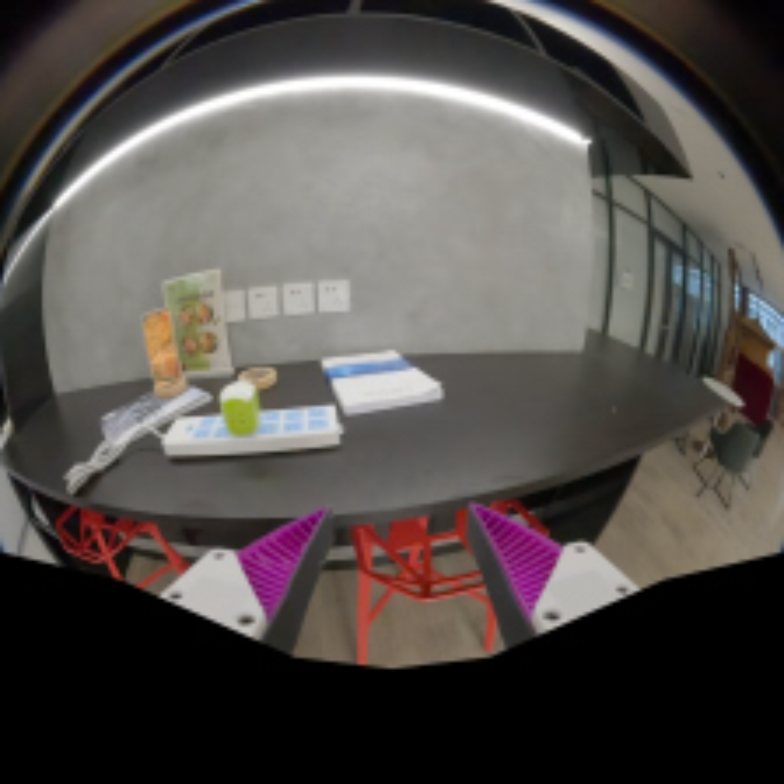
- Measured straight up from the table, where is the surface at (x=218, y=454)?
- 0.000 metres.
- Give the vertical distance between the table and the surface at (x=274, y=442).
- 0.020 metres.
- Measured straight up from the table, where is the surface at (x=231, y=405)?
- 0.093 metres.
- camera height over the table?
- 0.288 metres.
